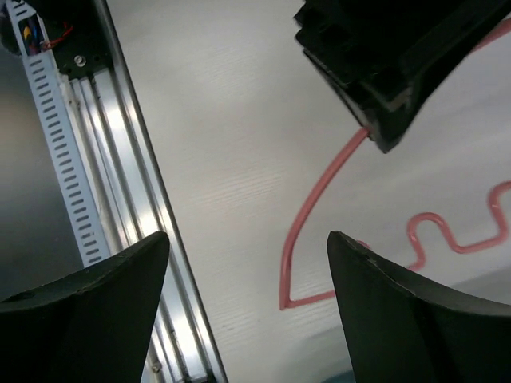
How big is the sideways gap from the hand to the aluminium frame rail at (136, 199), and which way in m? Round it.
Approximately 0.14m to the left.
